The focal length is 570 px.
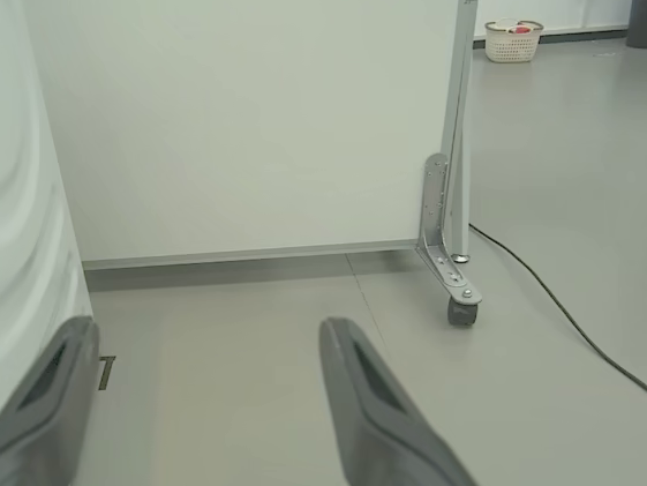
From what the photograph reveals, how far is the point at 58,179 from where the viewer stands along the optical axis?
74.2 cm

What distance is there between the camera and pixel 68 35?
0.87 meters

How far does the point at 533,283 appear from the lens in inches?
46.69

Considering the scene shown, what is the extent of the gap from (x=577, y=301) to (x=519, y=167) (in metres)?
0.73

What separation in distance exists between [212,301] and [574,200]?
93.8 cm

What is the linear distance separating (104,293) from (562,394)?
32.82 inches

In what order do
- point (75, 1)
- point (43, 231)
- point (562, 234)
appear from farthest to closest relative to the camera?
point (562, 234) → point (75, 1) → point (43, 231)

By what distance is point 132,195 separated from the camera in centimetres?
100.0

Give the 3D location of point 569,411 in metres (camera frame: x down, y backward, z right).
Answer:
(0.236, -0.863, 0.334)

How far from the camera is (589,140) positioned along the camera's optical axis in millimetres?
1998

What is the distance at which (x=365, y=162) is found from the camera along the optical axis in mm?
1070

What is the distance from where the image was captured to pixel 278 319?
3.446ft

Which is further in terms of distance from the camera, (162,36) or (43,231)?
(162,36)

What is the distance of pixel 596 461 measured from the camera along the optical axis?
0.78 metres

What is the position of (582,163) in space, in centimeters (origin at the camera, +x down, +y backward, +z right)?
(-20.8, -180.2, 68.4)

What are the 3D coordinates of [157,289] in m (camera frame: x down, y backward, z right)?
(0.089, -1.145, -0.347)

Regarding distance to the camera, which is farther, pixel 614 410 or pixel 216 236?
pixel 216 236

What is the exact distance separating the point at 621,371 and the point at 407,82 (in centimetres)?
55.2

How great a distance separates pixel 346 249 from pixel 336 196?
0.380 feet

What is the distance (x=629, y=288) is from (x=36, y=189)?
3.405ft

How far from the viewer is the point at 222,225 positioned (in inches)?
41.77

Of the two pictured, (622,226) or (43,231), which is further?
(622,226)

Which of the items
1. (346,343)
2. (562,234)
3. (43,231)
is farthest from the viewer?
(562,234)
